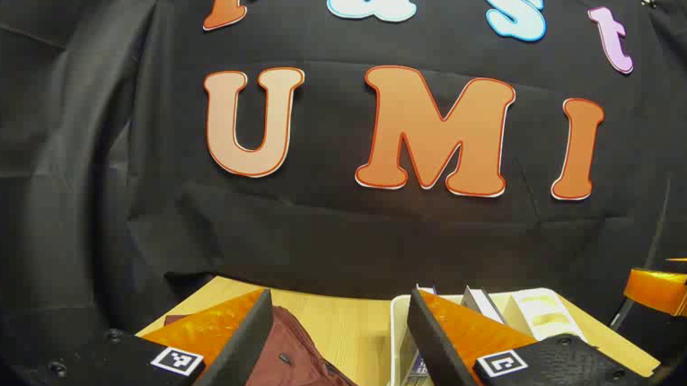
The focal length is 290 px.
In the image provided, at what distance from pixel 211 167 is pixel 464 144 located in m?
0.640

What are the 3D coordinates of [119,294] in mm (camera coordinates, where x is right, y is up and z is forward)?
(-616, -349, 576)

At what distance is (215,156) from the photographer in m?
0.691

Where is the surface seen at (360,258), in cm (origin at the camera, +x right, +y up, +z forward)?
(4.4, -19.4, 72.2)

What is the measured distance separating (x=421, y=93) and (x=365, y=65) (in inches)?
5.83

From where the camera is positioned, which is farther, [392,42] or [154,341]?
[392,42]

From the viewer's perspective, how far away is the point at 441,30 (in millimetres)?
568

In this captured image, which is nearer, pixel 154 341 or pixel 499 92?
pixel 154 341

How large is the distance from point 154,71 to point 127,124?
0.648 ft

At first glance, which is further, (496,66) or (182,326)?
(496,66)

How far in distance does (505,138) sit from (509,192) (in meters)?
0.152

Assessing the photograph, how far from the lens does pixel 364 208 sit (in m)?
0.673

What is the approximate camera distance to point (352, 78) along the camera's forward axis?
1.989 feet

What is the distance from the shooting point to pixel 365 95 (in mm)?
612

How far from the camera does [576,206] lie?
0.622 m

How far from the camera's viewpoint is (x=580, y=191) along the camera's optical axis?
605 millimetres

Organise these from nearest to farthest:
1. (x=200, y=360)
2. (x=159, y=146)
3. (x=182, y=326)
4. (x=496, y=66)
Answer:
(x=200, y=360), (x=182, y=326), (x=496, y=66), (x=159, y=146)

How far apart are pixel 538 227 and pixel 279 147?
721mm

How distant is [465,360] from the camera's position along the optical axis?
0.242 feet

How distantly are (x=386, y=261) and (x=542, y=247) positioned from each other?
18.05 inches

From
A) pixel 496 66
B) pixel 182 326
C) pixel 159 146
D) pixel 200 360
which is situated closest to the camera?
pixel 200 360

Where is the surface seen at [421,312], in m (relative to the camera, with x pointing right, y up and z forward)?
(0.037, -0.065, 0.122)

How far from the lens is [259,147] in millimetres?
672
